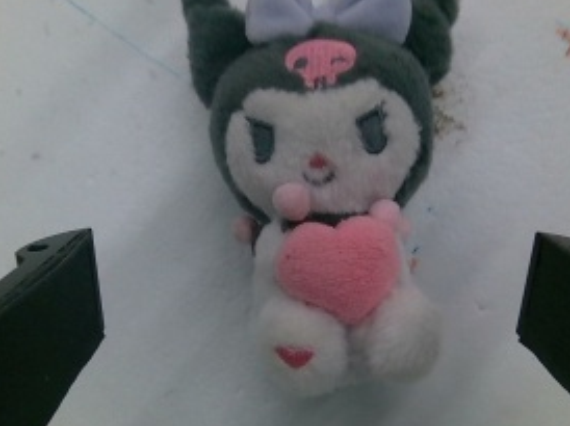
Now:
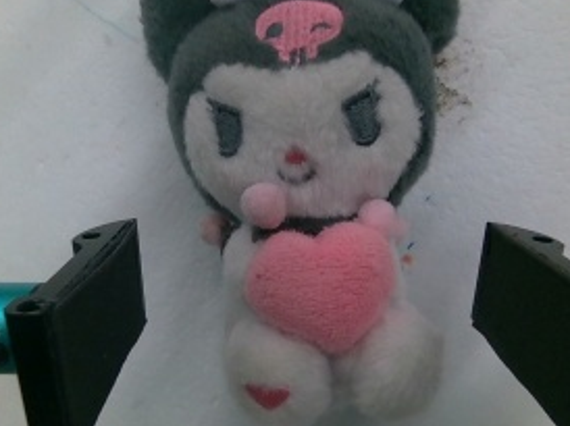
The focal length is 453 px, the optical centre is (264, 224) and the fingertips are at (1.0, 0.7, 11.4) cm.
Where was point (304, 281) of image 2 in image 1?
[325, 259]
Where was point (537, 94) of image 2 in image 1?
[523, 121]
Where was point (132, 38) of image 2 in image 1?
[173, 73]
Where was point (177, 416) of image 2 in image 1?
[205, 404]
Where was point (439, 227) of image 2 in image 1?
[441, 234]
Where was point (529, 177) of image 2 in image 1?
[518, 191]
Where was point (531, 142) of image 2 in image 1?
[518, 161]
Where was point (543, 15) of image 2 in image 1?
[526, 55]
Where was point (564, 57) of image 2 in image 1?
[545, 89]
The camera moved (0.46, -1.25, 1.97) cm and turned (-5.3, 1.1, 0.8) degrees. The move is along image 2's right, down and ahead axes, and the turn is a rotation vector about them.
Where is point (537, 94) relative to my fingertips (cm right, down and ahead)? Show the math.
In image 1: (523, 121)
Lens distortion: small
With the camera's turn undone = (523, 121) rotated by (5.3, -1.1, -0.8) degrees = (516, 74)
Disparity in x = 516 − 537 = -21 px
Pixels from centre = 516 − 264 = 252 px
Depth = (focal length × move right − pixels from centre × move ahead) / disparity = (453 × 0.46 − 252 × 1.97) / (-21) = (208.38 − 496.44) / (-21) = -288.06 / (-21) = 13.7 cm
Right of the camera = (x − centre x) × depth / focal length = (537 − 264) × 13.7 / 453 = 8.3 cm
Down from the camera = (y − centre y) × depth / focal length = (94 − 224) × 13.7 / 453 = -3.9 cm
From the fingertips = (right, down, depth) − fingertips = (8.3, -3.9, 13.7) − (1.0, 0.7, 11.4) = (7.3, -4.6, 2.3) cm
Between the fingers? no
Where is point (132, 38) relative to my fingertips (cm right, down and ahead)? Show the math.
In image 1: (173, 73)
Lens distortion: small
With the camera's turn undone = (173, 73) rotated by (5.3, -1.1, -0.8) degrees = (158, 25)
Disparity in x = 158 − 132 = 26 px
Pixels from centre = 158 − 264 = -106 px
Depth = (focal length × move right − pixels from centre × move ahead) / disparity = (453 × 0.46 − (-106) × 1.97) / 26 = (208.38 − (-208.82)) / 26 = 417.2 / 26 = 16.0 cm
Right of the camera = (x − centre x) × depth / focal length = (132 − 264) × 16.0 / 453 = -4.7 cm
Down from the camera = (y − centre y) × depth / focal length = (38 − 224) × 16.0 / 453 = -6.6 cm
From the fingertips = (right, down, depth) − fingertips = (-4.7, -6.6, 16.0) − (1.0, 0.7, 11.4) = (-5.7, -7.3, 4.6) cm
Between the fingers? no
